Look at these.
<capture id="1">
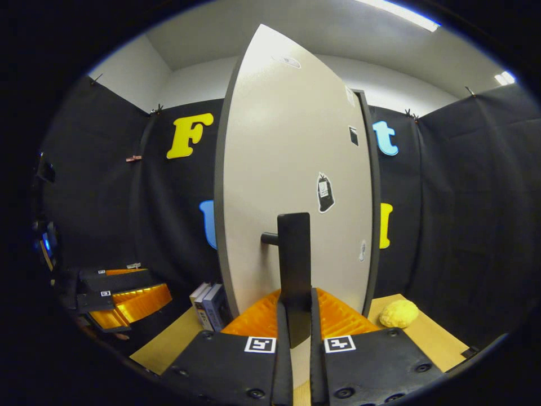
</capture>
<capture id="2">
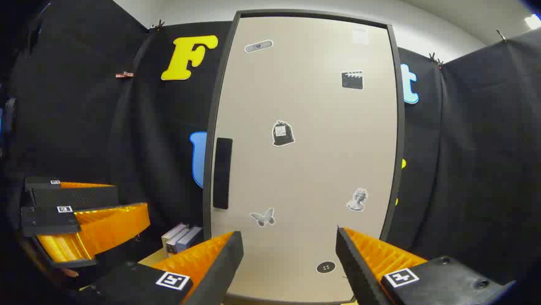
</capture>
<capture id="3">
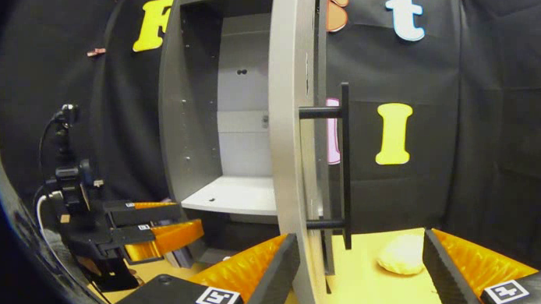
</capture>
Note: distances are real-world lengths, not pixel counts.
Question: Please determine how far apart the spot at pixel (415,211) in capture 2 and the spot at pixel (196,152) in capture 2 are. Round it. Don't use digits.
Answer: one hundred nine centimetres

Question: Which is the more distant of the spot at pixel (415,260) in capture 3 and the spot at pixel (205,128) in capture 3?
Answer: the spot at pixel (205,128) in capture 3

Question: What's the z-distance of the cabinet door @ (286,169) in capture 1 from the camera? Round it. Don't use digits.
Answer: eighteen centimetres

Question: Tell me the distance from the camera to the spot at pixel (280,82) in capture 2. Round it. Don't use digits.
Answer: thirty-six centimetres

